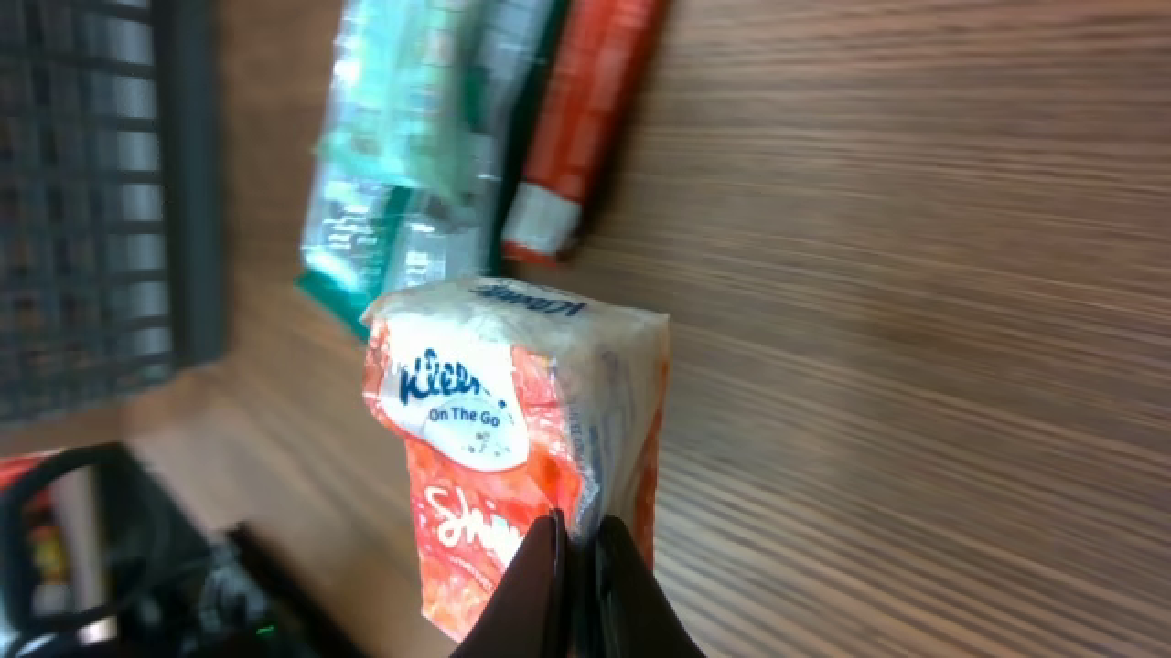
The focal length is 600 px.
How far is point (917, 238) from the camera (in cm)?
15.3
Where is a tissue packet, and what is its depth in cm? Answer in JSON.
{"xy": [515, 384], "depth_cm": 9.4}
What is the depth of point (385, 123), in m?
0.230
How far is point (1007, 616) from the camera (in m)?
0.150
